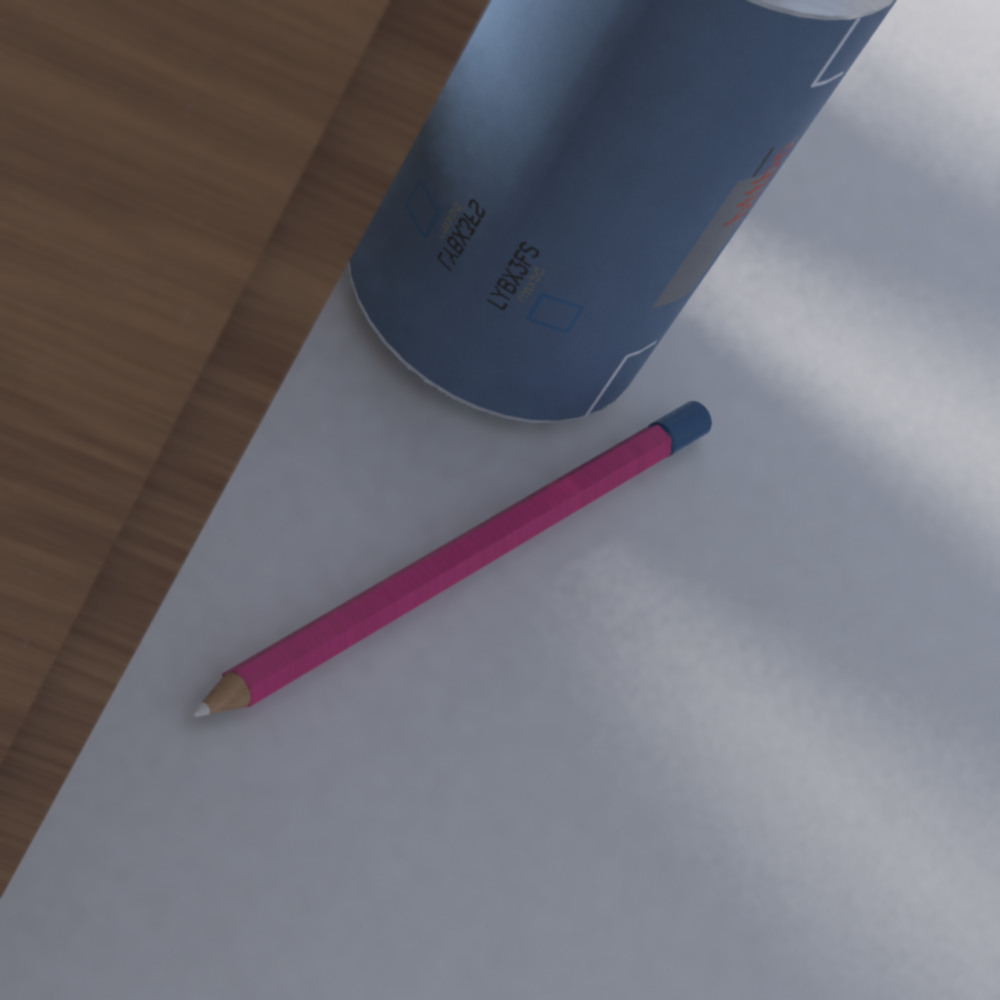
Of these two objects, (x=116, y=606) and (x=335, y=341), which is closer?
(x=116, y=606)

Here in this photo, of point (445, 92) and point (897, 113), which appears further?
point (897, 113)

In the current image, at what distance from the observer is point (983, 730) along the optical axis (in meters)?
0.532

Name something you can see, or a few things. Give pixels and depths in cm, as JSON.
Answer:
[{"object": "pencil", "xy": [452, 562], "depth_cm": 49.0}]

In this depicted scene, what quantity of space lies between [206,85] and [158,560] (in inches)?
2.84

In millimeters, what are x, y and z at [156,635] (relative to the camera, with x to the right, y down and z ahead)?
(-60, 24, 461)

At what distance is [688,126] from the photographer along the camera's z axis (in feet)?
1.526

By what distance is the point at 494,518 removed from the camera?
0.503 meters

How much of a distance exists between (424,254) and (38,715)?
0.665 feet

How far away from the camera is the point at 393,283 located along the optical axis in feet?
1.692

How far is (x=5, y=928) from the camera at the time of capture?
41.4 centimetres

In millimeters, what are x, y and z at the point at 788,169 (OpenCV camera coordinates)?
(68, -78, 621)

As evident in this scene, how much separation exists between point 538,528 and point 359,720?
0.062m

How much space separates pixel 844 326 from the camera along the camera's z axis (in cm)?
59.3

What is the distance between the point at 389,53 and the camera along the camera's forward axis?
0.795ft

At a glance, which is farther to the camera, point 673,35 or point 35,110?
point 673,35

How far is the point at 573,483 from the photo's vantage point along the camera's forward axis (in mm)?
516

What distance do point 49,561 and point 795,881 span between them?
22.8 cm
